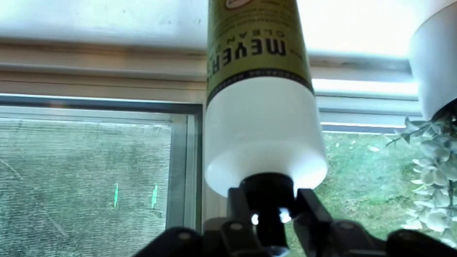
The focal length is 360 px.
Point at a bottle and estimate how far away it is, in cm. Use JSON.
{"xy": [263, 133], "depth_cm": 15.6}
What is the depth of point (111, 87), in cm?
36.6
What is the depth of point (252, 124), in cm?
15.9
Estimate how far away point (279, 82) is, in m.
0.168
